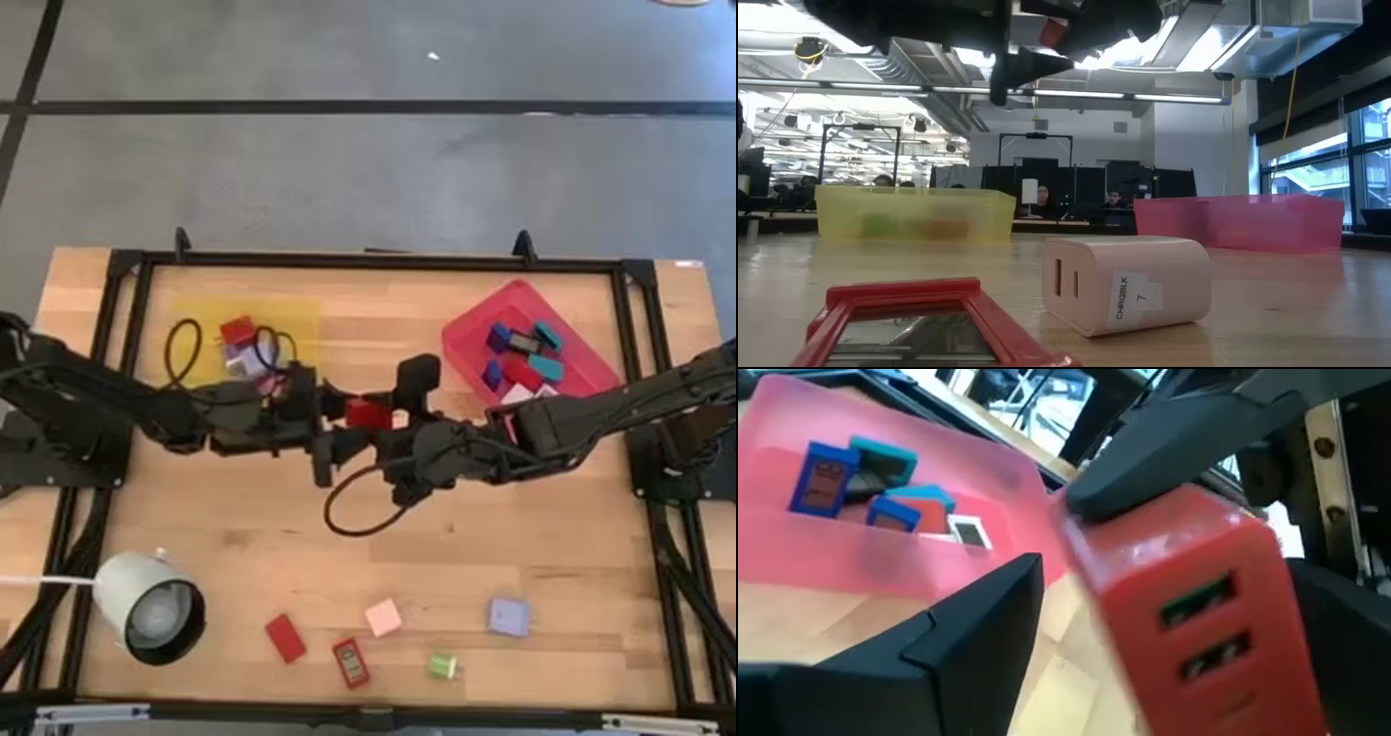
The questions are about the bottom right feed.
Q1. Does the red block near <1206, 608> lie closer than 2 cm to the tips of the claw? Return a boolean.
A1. false

